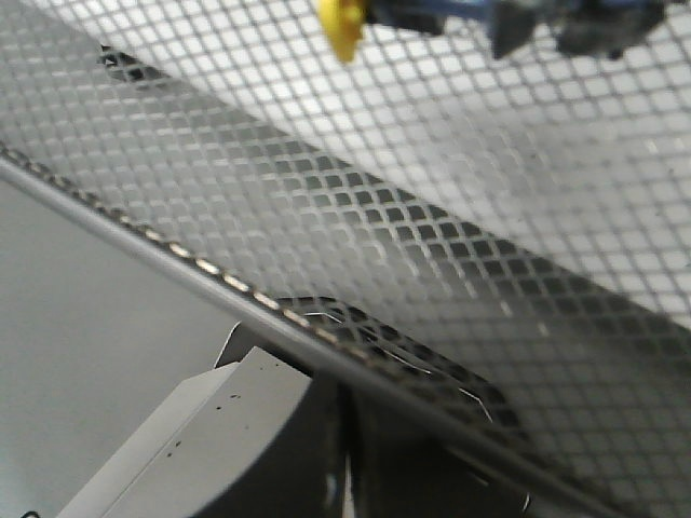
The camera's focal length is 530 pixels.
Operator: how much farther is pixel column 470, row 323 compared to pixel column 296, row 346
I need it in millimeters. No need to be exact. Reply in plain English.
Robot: Seen from the camera, pixel column 470, row 323 lies further off than pixel column 296, row 346 by about 68 mm.
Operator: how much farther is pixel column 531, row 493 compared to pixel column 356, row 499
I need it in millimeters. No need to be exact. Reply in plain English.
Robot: Seen from the camera, pixel column 531, row 493 lies further off than pixel column 356, row 499 by about 24 mm.
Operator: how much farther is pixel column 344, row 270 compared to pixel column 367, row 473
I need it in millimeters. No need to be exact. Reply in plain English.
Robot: Seen from the camera, pixel column 344, row 270 lies further off than pixel column 367, row 473 by about 130 mm.
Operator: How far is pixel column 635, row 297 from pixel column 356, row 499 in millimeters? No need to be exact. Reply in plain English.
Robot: Measured point to point, pixel column 635, row 297 and pixel column 356, row 499 are 128 mm apart.
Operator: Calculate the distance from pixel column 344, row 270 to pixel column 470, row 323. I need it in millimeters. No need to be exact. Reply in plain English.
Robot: Measured point to point, pixel column 344, row 270 and pixel column 470, row 323 are 50 mm apart.
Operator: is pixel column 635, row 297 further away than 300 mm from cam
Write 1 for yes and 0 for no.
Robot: 0
